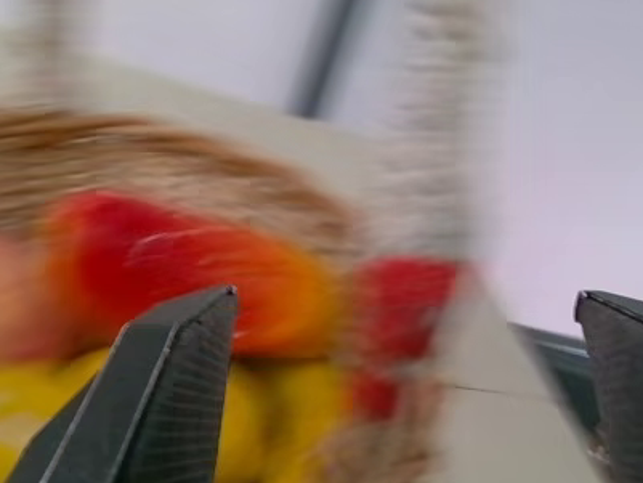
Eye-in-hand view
Need the camera-distance difference: the spot at pixel 313,376 minus the spot at pixel 149,424.
17.4 centimetres
Need the camera-distance difference: the spot at pixel 621,379 minus the spot at pixel 80,470.
2.6 centimetres
Need the camera-distance difference: the spot at pixel 159,227 minus the spot at pixel 616,379.
13.9 centimetres
Depth reading at the spot at pixel 198,296?
9.2 centimetres
The spot at pixel 313,376 and the spot at pixel 621,379: distance?
16.3 centimetres
What's the spatial distance between the spot at pixel 616,379 and the spot at pixel 149,424?
6.3 centimetres
